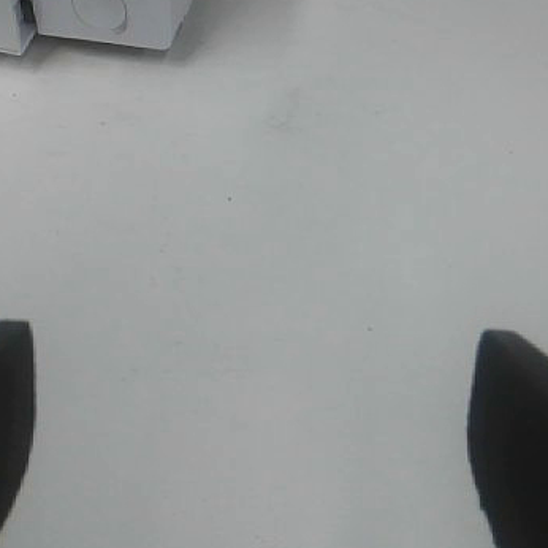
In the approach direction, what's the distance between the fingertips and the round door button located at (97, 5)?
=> approx. 0.418 m
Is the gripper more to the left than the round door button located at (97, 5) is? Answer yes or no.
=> no
